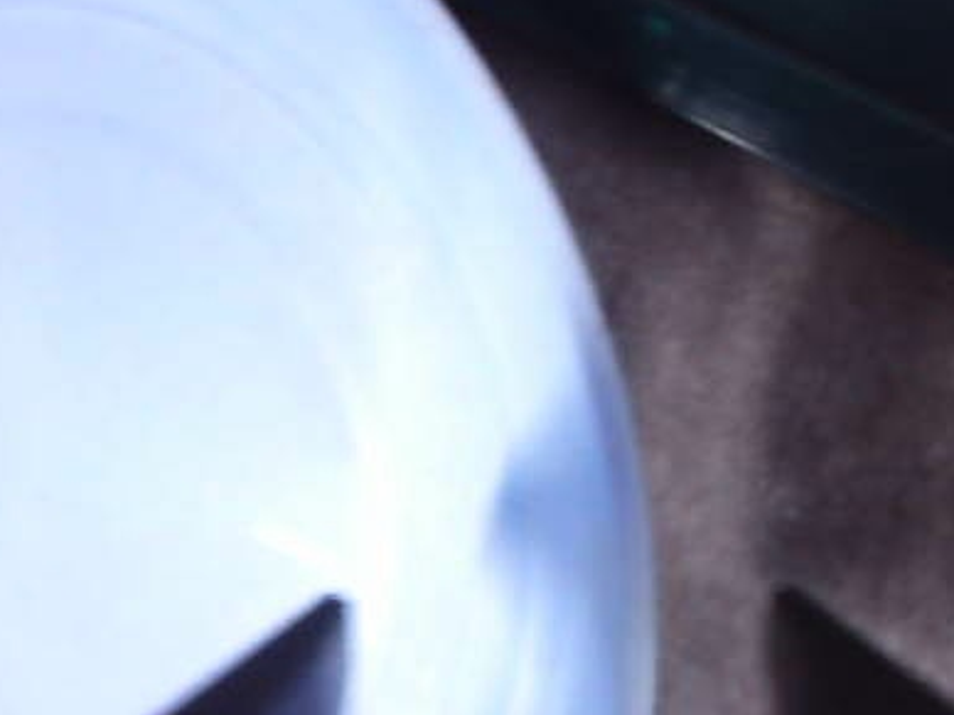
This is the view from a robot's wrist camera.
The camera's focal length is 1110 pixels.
Aligning the claw with the plate at x=175, y=315 in the end effector's frame takes 2 inches left and 1 inch up.
